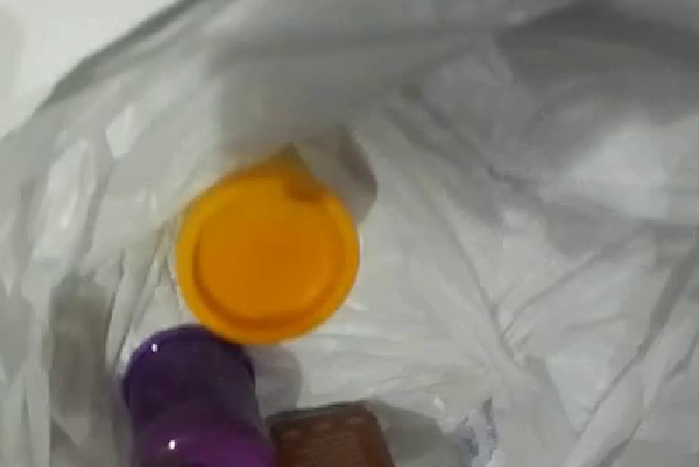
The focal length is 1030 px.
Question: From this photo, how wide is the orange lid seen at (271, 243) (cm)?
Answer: 5.0 cm

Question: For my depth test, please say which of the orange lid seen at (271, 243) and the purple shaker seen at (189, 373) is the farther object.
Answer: the purple shaker

